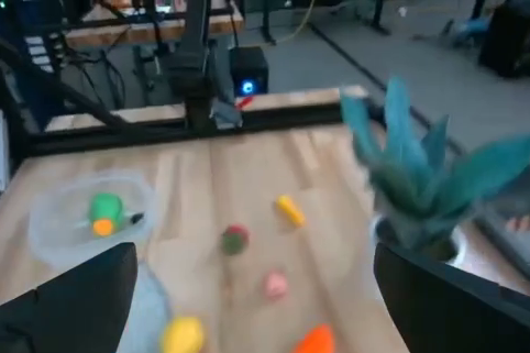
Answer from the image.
Q: Would moving the gripper 390 millimetres in its pointing direction leave it still before the toy @ (184,334)?
a. No
b. Yes
A: a
Q: For the fingers to point straight at the toy @ (184,334), how much horizontal and vertical travel is needed?
a. 59 millimetres to the right; 193 millimetres up
b. 59 millimetres to the right; 193 millimetres down
c. 59 millimetres to the left; 193 millimetres down
d. 59 millimetres to the left; 193 millimetres up
A: c
